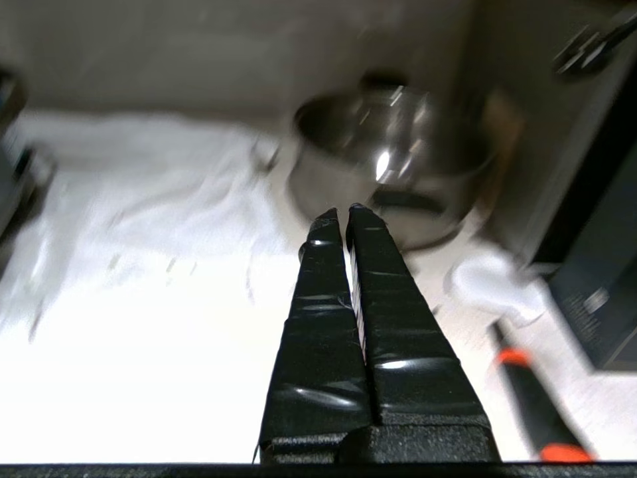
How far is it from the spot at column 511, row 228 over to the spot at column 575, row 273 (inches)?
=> 3.5in.
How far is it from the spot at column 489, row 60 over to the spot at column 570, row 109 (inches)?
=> 8.2in.
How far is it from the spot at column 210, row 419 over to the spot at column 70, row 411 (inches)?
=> 4.4in.
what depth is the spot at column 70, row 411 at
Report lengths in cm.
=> 33.9cm.
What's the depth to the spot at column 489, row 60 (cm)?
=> 59.5cm.
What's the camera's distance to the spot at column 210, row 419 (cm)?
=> 34.2cm.
